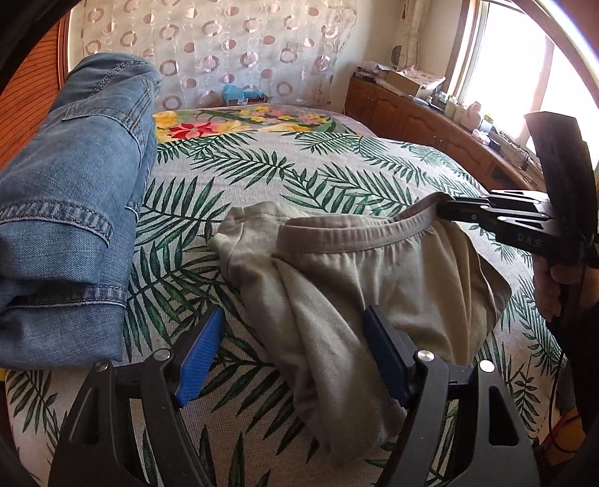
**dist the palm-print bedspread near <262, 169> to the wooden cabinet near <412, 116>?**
I get 159.5 centimetres.

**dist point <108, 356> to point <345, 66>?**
I get 229.7 centimetres.

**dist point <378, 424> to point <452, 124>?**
I get 156.5 centimetres.

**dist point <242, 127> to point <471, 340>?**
I get 104.0 centimetres.

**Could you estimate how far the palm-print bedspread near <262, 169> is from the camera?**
Close to 22.0 centimetres.

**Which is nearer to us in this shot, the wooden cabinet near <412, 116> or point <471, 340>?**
Point <471, 340>, it seems.

